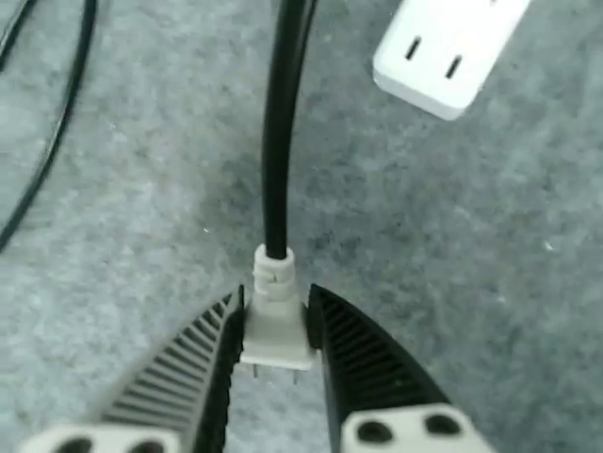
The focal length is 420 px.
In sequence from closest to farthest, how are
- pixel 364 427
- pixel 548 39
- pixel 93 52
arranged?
1. pixel 364 427
2. pixel 548 39
3. pixel 93 52

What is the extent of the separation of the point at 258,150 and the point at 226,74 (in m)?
0.030

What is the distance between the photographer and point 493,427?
161 mm

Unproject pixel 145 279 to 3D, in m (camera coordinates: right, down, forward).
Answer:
(-0.065, 0.021, 0.180)

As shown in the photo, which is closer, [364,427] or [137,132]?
[364,427]

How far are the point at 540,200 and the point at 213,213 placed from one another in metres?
0.120

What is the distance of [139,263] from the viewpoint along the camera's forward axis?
0.180 meters

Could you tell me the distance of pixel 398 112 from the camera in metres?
0.154

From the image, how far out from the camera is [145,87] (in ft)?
0.554

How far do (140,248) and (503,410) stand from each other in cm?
15.6

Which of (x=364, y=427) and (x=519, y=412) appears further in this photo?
(x=519, y=412)

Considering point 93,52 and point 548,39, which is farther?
point 93,52

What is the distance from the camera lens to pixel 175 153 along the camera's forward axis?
0.171 m

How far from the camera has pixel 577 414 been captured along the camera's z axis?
154 mm

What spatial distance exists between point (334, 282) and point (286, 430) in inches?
2.58

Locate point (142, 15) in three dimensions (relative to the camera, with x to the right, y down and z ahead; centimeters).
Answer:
(-6.0, -8.2, 16.4)

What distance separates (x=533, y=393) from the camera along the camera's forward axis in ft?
0.512

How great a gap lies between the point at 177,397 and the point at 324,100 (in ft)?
0.373

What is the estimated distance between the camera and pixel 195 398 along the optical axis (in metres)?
0.085

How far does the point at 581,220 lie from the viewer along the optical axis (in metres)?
0.145

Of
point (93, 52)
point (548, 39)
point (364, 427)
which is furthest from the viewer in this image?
point (93, 52)

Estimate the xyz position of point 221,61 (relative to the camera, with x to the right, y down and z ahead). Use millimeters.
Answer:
(-29, -62, 159)

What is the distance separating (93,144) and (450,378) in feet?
0.558
